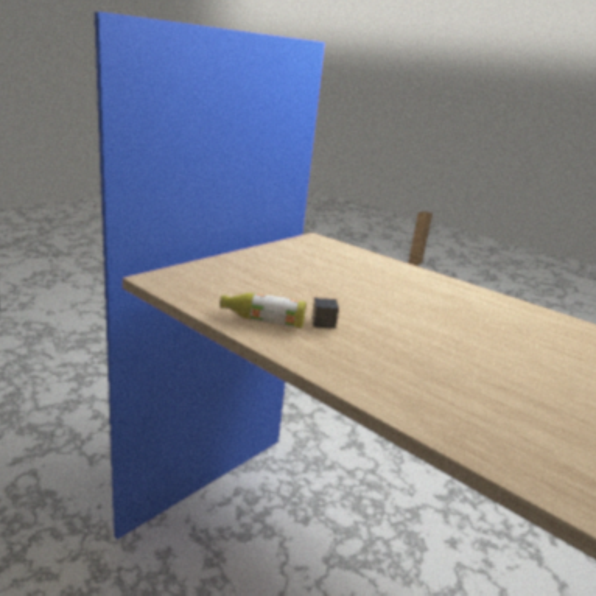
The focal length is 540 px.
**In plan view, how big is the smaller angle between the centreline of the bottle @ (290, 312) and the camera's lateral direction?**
Approx. 9°.

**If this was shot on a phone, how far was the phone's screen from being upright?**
Approx. 23°.

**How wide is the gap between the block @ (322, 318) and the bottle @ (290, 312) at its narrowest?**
Approx. 1.7 centimeters.

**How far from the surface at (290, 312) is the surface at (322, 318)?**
Approx. 7.7 centimeters.

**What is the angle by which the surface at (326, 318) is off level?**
Approx. 90°.

